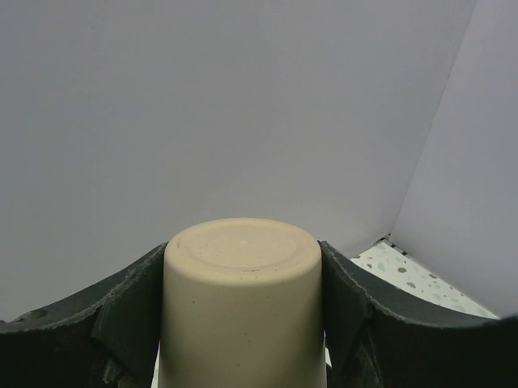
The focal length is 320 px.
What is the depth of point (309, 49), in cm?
36.3
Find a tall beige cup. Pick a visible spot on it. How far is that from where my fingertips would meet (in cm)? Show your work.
Where the fingertips would meet: at (246, 248), depth ~ 14.8 cm
Tall beige cup: at (242, 315), depth ~ 9.1 cm
Forward = object depth - fingertip depth = 9.1 - 14.8 = -5.7 cm
Right of the fingertips ~ 0.2 cm
Down from the fingertips ~ 1.0 cm
Total distance = sqrt(forward**2 + right**2 + down**2) = sqrt((-5.7)**2 + 0.2**2 + 1.0**2) = 5.8 cm
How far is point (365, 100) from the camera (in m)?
0.462
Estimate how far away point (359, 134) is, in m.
0.491
